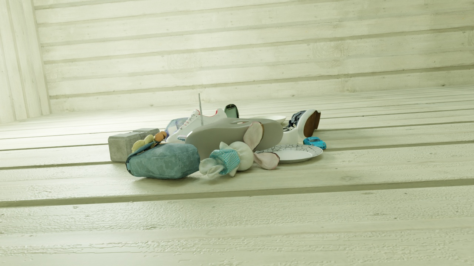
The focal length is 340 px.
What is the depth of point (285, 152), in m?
0.950
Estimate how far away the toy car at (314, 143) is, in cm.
104.9
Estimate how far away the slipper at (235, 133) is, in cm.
92.4
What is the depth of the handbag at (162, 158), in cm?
84.4
